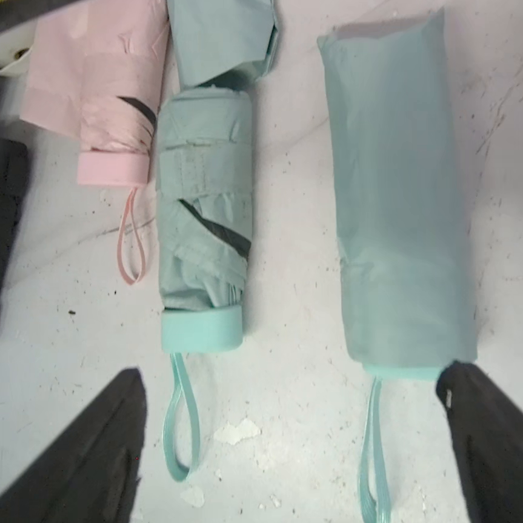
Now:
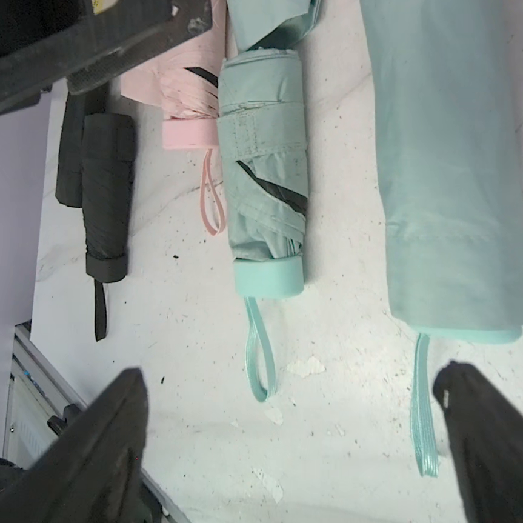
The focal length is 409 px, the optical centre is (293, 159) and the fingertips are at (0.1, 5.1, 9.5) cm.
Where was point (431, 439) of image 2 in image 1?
[384, 490]
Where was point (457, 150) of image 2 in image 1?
[420, 195]
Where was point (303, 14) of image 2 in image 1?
[258, 60]
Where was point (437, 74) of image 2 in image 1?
[401, 127]
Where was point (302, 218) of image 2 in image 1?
[244, 264]
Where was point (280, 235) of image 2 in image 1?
[223, 281]
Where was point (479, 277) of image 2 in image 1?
[440, 316]
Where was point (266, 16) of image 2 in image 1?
[218, 56]
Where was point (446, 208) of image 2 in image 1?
[410, 249]
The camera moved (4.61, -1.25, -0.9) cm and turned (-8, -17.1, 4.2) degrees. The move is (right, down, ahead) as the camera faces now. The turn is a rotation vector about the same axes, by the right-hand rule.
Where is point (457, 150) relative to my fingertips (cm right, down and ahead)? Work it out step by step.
Match in image 1: (420, 195)
Lens distortion: small
Corrected for the turn = (420, 195) rotated by (8, 17.1, -4.2) degrees = (573, 123)
Disparity in x = 573 - 457 = 116 px
Pixels from centre = 573 - 293 = 280 px
Depth = (focal length × move right - pixels from centre × move ahead) / disparity = (409 × 4.61 - 280 × (-0.9)) / 116 = (1885.49 - (-252)) / 116 = 2137.49 / 116 = 18.4 cm
Right of the camera = (x - centre x) × depth / focal length = (457 - 293) × 18.4 / 409 = 7.4 cm
Down from the camera = (y - centre y) × depth / focal length = (150 - 159) × 18.4 / 409 = -0.4 cm
Offset = (right, down, depth) - fingertips = (7.4, -0.4, 18.4) - (0.1, 5.1, 9.5) = (7.3, -5.5, 8.9) cm
Is that point where the fingertips would close? no
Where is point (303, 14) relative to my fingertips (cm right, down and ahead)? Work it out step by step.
Match in image 1: (258, 60)
Lens distortion: small
Corrected for the turn = (258, 60) rotated by (8, 17.1, -4.2) degrees = (373, -7)
Disparity in x = 373 - 303 = 70 px
Pixels from centre = 373 - 293 = 80 px
Depth = (focal length × move right - pixels from centre × move ahead) / disparity = (409 × 4.61 - 80 × (-0.9)) / 70 = (1885.49 - (-72)) / 70 = 1957.49 / 70 = 28.0 cm
Right of the camera ≈ 0.7 cm
Down from the camera ≈ -9.2 cm
Offset = (right, down, depth) - fingertips = (0.7, -9.2, 28.0) - (0.1, 5.1, 9.5) = (0.6, -14.3, 18.5) cm
Is that point where the fingertips would close? no
